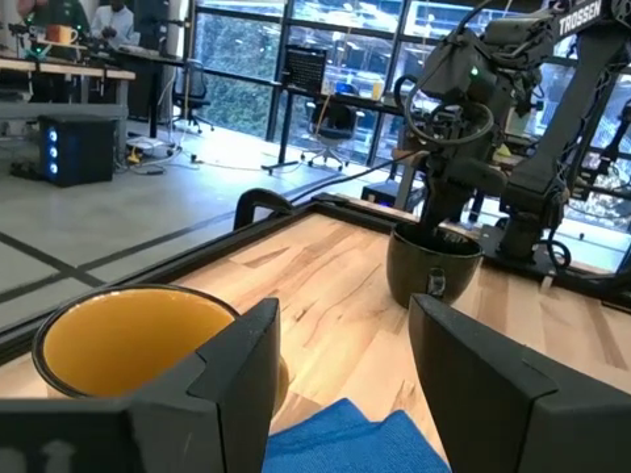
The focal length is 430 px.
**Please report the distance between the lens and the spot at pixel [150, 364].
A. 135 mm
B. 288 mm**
B. 288 mm

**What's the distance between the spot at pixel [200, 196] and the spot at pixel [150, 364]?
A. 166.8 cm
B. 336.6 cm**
B. 336.6 cm

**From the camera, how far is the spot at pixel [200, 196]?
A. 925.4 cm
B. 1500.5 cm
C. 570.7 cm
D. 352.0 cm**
D. 352.0 cm

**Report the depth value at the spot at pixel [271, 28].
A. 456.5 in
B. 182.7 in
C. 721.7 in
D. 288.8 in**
B. 182.7 in

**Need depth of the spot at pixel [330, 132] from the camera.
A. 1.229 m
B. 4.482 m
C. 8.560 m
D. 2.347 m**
B. 4.482 m

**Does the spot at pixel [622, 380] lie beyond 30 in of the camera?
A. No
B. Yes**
A. No

